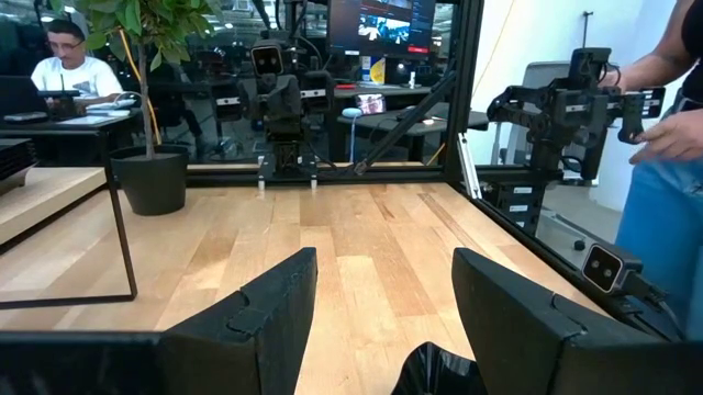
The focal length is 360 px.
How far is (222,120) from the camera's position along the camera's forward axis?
569 millimetres

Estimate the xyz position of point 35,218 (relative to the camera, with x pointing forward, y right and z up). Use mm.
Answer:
(242, -220, -12)

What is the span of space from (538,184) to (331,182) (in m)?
0.469

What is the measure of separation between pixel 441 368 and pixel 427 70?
169.0 centimetres

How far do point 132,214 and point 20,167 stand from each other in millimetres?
365

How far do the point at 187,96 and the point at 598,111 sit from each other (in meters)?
3.272

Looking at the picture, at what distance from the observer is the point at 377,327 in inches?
13.96

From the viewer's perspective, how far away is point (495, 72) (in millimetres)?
2786

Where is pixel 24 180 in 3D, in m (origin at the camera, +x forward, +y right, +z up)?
(0.271, -0.254, 0.017)

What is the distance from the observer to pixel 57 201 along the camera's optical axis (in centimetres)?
26.3

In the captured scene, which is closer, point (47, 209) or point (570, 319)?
point (570, 319)

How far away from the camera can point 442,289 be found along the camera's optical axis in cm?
42.0

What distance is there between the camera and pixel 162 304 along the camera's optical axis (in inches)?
14.84

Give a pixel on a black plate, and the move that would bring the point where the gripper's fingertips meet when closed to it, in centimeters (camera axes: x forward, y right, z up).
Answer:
(441,372), offset (15.4, 5.4, -10.8)

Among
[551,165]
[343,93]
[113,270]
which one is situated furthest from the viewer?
[343,93]

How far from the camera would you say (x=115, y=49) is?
1.707ft

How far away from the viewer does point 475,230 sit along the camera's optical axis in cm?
57.9

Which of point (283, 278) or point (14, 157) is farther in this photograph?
point (14, 157)
